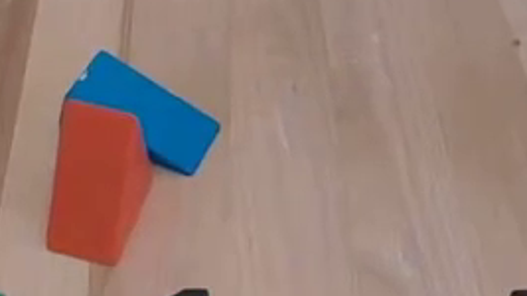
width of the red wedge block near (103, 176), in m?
0.035 meters.
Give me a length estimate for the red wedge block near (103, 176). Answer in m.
0.057 meters.
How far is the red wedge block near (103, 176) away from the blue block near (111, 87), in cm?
4.3 centimeters.
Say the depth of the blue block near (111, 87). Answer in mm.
258 millimeters.
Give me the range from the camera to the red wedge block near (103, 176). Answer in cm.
23.6 centimeters.
